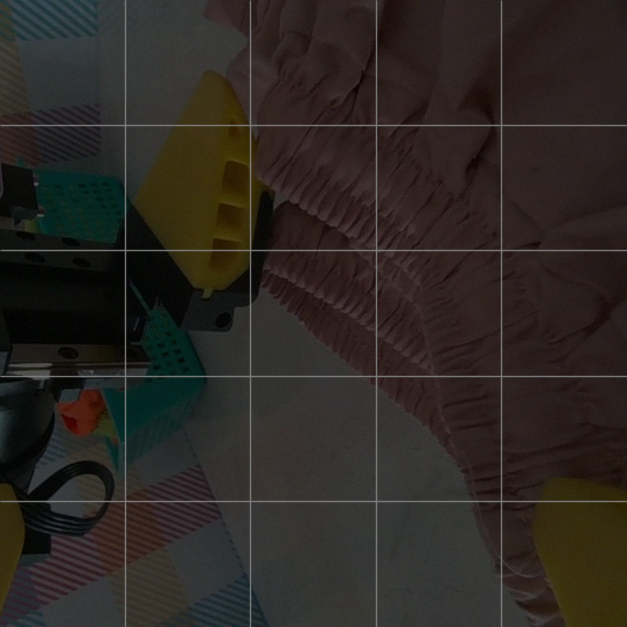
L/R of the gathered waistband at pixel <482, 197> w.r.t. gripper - Right.
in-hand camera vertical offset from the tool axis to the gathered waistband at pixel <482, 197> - Up: 42 millimetres.
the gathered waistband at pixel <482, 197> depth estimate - 129 millimetres.
